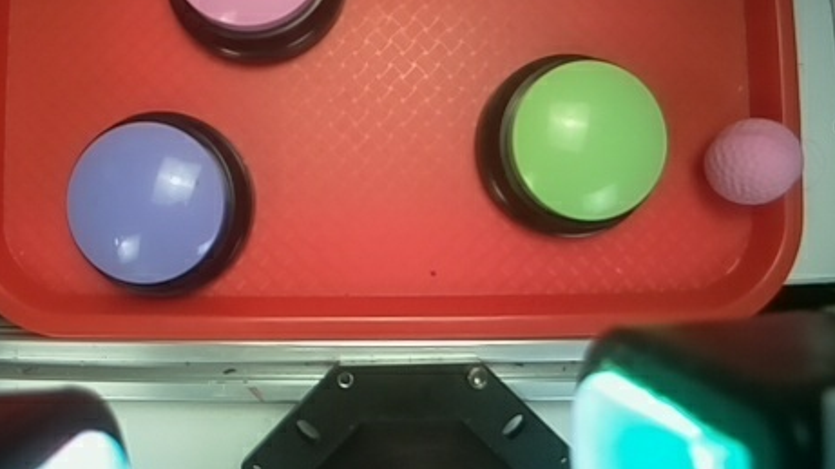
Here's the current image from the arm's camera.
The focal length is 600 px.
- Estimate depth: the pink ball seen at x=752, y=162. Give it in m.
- It's 0.264 metres away.
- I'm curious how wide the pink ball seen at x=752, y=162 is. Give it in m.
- I'd estimate 0.042 metres.
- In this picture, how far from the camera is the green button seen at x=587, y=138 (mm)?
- Estimated at 266 millimetres.
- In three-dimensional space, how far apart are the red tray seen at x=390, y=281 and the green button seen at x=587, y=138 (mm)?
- Straight line: 115 millimetres.
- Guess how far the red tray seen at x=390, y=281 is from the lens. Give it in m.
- Looks like 0.298 metres.
